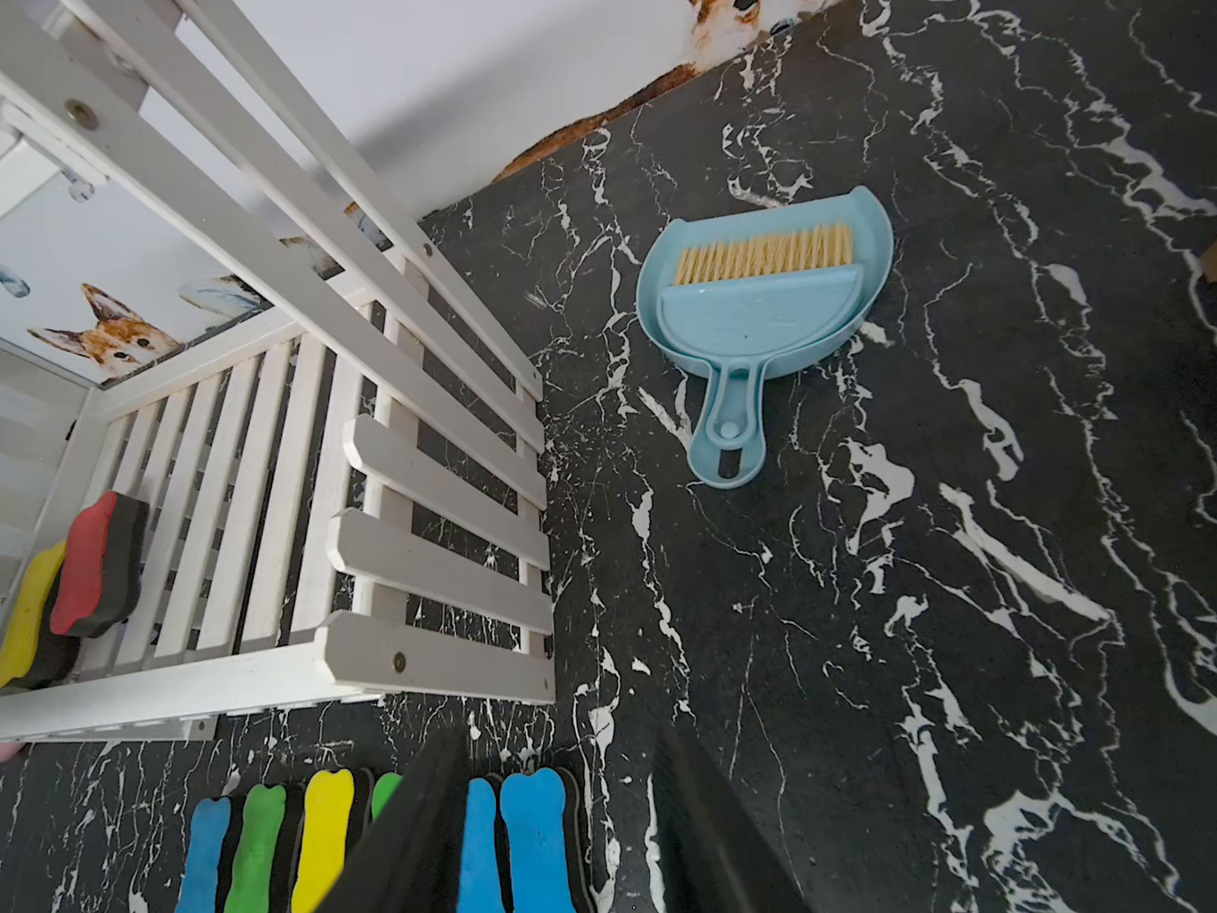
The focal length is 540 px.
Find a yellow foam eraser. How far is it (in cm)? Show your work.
Pixel: (22, 638)
Edges: (16, 680), (39, 553)
Span in pixels = √((39 − 16)² + (680 − 553)²) = 129 px
True span ≈ 7.2 cm
Depth = focal length × true span / span in pixels = 540 × 7.2 / 129 = 30.1 cm
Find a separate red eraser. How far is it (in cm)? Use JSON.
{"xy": [97, 598], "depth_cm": 28.7}
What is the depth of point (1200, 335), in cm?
23.9
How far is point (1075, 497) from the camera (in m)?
0.237
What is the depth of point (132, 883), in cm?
38.9
